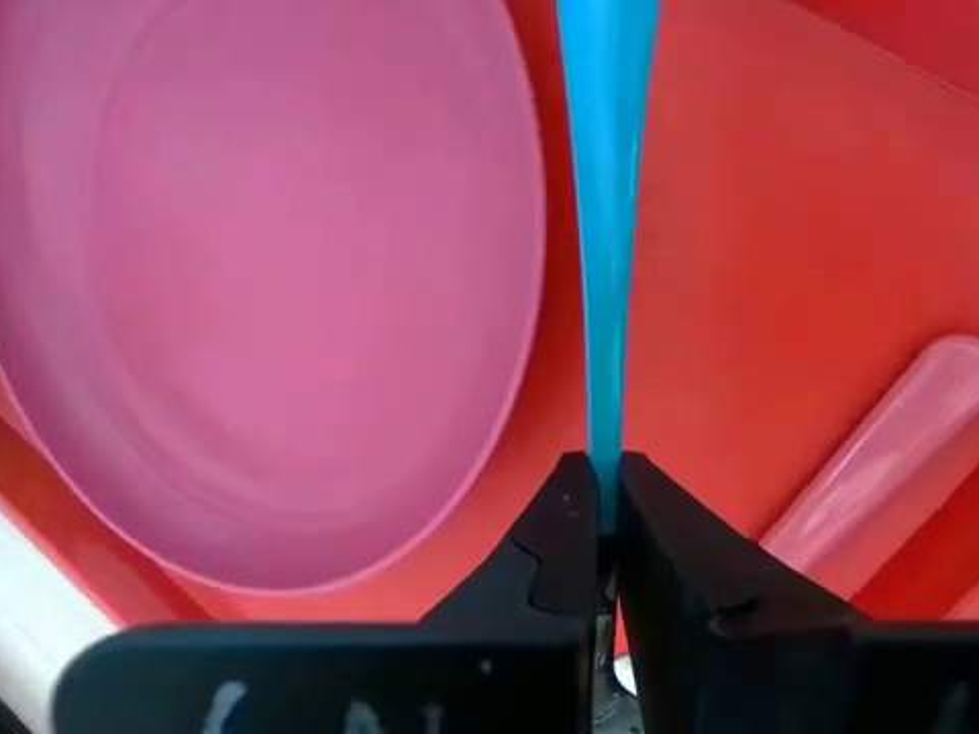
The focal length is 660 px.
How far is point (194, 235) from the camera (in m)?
0.246
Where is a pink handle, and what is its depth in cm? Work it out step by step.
Pixel: (947, 386)
Opposite edges: (859, 428), (907, 475)
Size in pixels = √((907 - 859)² + (475 - 428)²) = 67 px
Physical size ≈ 1.7 cm
Depth = focal length · physical size / size in pixels = 660 · 1.7 / 67 = 16.7 cm
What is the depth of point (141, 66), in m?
0.239
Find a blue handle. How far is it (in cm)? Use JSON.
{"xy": [616, 102], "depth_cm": 8.6}
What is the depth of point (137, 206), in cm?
25.3
